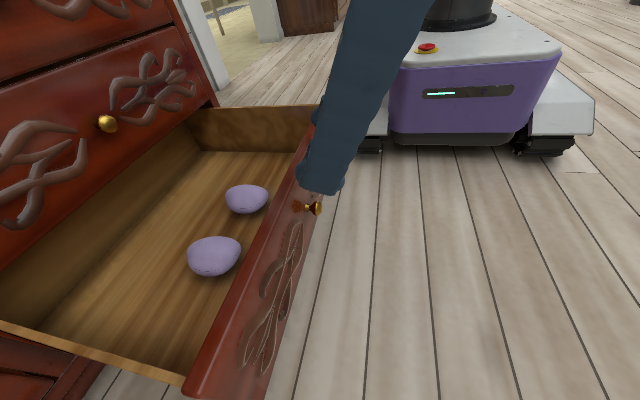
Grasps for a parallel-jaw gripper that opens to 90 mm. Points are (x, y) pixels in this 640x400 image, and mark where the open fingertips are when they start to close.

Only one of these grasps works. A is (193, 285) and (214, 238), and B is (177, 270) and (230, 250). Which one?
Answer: A

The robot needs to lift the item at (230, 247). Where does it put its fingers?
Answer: [[196, 283], [233, 238]]

